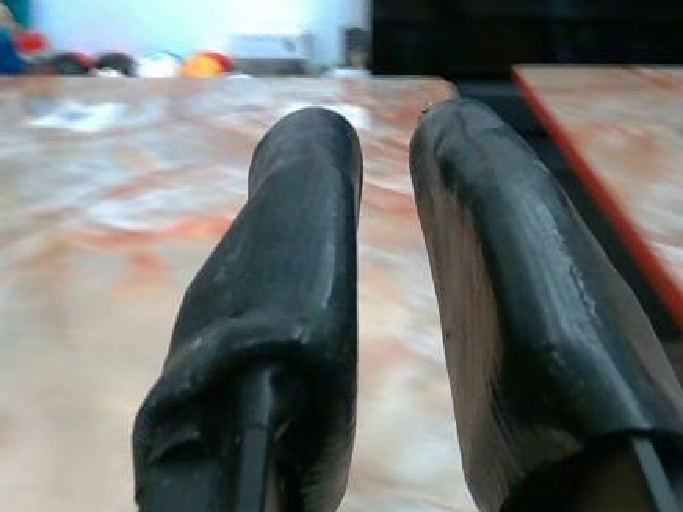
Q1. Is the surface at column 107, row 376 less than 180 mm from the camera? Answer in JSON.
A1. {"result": false}

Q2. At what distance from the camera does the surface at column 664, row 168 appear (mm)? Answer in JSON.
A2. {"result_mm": 543}

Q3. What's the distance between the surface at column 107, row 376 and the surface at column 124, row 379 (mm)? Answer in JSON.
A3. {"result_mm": 10}

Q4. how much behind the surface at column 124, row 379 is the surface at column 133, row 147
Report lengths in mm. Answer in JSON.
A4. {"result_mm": 317}

